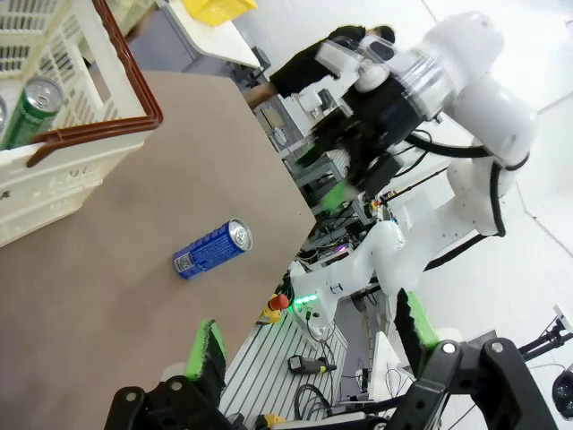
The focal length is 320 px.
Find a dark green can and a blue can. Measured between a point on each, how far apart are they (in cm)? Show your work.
Dark green can: at (30, 109), depth ≈ 23.6 cm
Blue can: at (212, 248), depth ≈ 47.1 cm
Offset across the image ≈ 20.9 cm
Depth offset = 47.1 - 23.6 = 23.5 cm
Straight-line distance = √(offset across the image² + depth offset²) = √(20.9² + 23.5²) = 31.4 cm
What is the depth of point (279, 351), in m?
0.864
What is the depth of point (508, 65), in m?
2.961
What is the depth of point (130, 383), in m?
0.344
